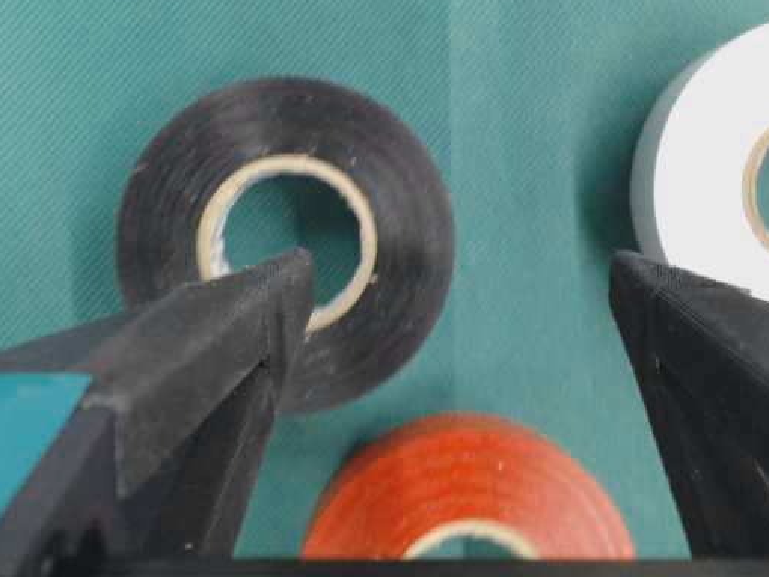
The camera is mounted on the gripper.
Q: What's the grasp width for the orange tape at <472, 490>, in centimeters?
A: Best guess: 2.7 centimeters.
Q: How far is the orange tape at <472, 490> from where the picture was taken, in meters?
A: The camera is 0.201 meters from the orange tape at <472, 490>.
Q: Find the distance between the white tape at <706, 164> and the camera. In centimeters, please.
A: I'd say 20.7 centimeters.
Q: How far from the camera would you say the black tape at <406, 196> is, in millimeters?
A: Close to 200 millimeters.
